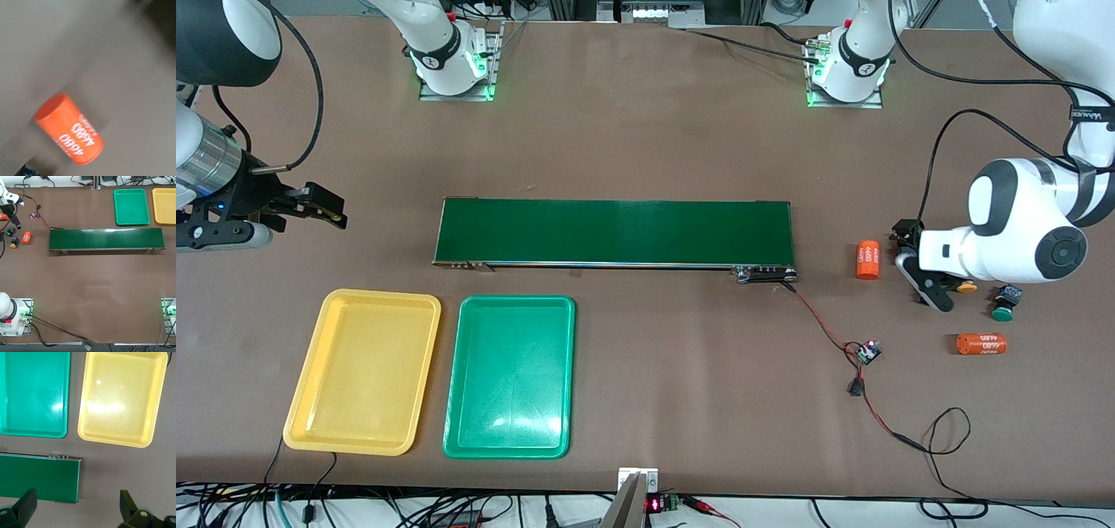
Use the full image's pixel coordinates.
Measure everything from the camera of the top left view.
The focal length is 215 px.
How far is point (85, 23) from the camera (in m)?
0.251
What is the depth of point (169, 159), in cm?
35.5
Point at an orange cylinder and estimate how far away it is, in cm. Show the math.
Location: (70, 128)
Edges: (45, 102), (98, 155)
Size in pixels = sqrt((98 - 45)**2 + (155 - 102)**2) = 75 px
Physical size ~ 9.0 cm
Depth = focal length * physical size / size in pixels = 215 * 9.0 / 75 = 25.8 cm
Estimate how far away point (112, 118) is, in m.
0.300
